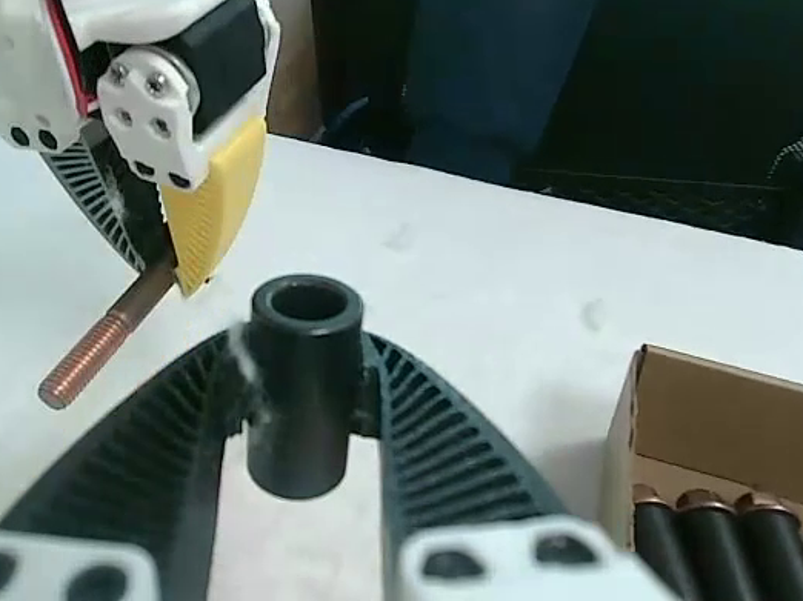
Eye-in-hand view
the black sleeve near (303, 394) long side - 4 centimeters
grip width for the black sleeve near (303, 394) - 2 centimeters
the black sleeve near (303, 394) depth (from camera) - 12 centimeters
